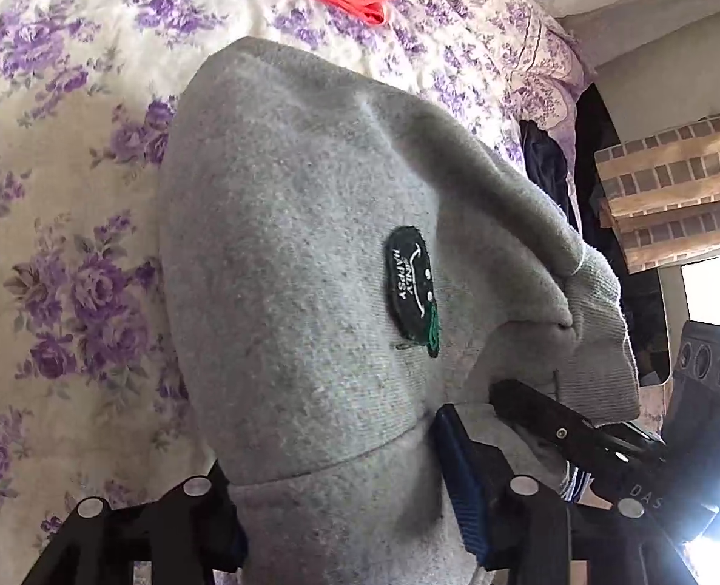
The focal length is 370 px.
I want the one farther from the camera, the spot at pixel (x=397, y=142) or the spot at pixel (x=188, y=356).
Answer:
The spot at pixel (x=397, y=142).
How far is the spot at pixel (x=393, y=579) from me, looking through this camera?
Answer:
7.4 cm.
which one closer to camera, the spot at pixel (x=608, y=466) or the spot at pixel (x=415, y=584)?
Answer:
The spot at pixel (x=415, y=584).
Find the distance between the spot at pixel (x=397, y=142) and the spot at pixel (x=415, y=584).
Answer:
15.6 cm.
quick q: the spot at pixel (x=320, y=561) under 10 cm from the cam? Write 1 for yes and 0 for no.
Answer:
1
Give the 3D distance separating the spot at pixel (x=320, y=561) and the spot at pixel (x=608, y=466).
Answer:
13.1 cm.
